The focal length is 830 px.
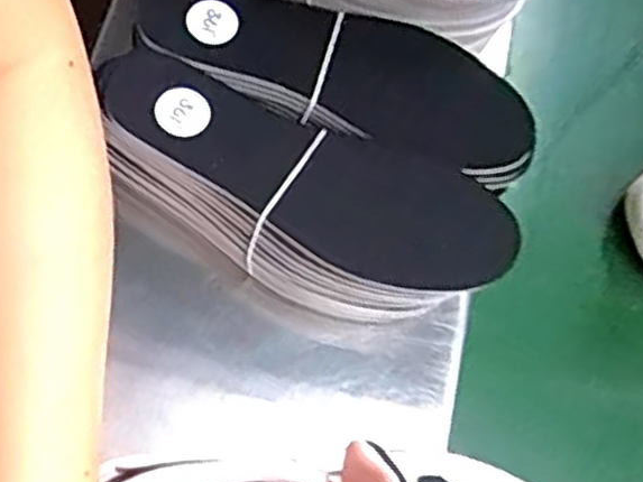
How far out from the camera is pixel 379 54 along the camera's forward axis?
46.0 centimetres

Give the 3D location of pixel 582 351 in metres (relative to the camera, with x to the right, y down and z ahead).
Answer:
(0.135, 0.060, 0.497)

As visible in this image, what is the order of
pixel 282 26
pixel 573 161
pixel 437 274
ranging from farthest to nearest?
pixel 573 161, pixel 282 26, pixel 437 274

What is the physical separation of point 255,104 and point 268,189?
0.06 meters

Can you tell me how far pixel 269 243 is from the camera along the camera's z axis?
1.346 ft

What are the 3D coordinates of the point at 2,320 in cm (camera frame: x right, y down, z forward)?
(-9.7, 2.4, 23.7)

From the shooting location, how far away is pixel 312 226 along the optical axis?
40.4 cm

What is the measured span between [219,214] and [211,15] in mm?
113

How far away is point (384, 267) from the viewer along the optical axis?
401 millimetres

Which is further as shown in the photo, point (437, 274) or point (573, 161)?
point (573, 161)

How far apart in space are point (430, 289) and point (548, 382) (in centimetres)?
12.1

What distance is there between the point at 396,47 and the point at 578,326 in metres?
0.18

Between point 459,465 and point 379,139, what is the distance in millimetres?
162

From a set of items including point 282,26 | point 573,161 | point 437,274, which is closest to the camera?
point 437,274

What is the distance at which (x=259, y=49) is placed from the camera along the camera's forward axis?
447mm

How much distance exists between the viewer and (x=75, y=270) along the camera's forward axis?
0.25 metres

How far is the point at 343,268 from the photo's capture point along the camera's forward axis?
0.40 metres

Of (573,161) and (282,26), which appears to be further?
(573,161)

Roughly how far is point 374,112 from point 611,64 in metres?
0.22

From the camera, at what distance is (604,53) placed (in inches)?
23.09

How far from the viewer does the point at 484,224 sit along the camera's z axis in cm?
42.6

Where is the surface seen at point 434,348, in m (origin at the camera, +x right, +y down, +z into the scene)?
(0.054, 0.055, 0.452)
